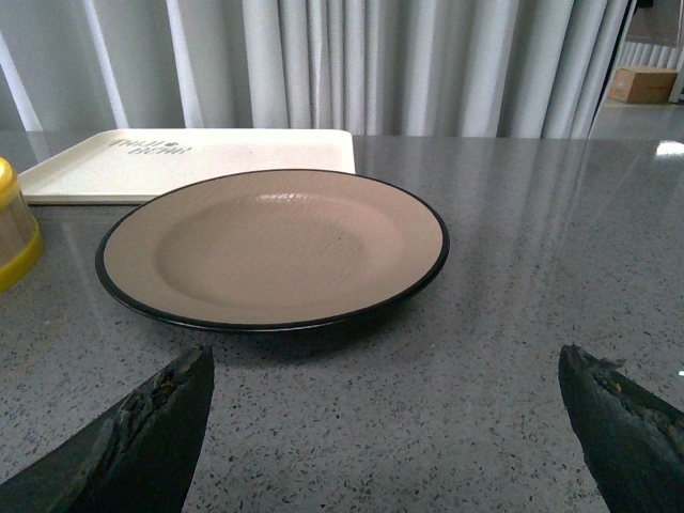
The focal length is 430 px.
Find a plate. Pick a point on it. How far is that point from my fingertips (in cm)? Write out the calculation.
Where the fingertips would meet: pixel (375, 357), depth ≈ 10.0 cm
Plate: pixel (285, 248), depth ≈ 32.0 cm
Forward = object depth − fingertip depth = 32.0 − 10.0 = 22.0 cm
Right of the fingertips ≈ -5.0 cm
Down from the fingertips ≈ -3.2 cm
Distance = √(forward² + right² + down²) = √(22.0² + (-5.0)² + (-3.2)²) = 22.8 cm
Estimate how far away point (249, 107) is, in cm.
69.8
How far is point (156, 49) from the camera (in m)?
0.663
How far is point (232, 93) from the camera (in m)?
0.692
